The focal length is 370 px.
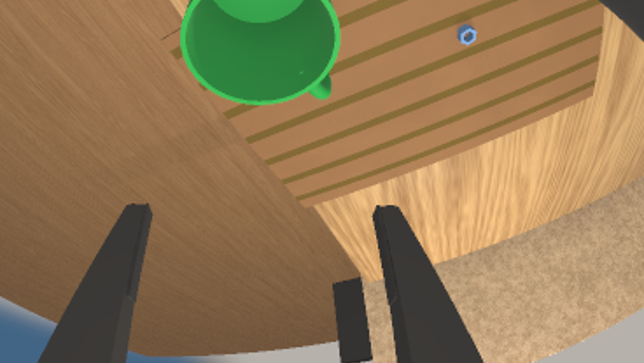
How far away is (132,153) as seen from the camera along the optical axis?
135.7 centimetres

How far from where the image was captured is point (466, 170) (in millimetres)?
486

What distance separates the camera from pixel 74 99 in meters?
1.090

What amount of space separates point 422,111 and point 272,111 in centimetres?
16.0

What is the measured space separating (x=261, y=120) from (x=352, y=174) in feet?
0.472

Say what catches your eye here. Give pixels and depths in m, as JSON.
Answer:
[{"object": "nut", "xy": [462, 32], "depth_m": 0.295}, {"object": "mug", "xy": [261, 20], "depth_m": 0.267}]

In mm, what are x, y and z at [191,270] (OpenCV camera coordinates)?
(-854, 617, 2312)

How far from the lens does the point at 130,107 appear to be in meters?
1.169

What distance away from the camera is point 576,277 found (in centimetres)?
61.0

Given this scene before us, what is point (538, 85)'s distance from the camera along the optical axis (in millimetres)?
370

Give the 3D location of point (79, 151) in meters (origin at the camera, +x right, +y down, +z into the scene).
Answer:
(-1.017, -0.104, 1.306)

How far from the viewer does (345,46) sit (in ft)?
0.994

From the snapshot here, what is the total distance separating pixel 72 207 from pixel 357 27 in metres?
1.913

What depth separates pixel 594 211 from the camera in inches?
25.97
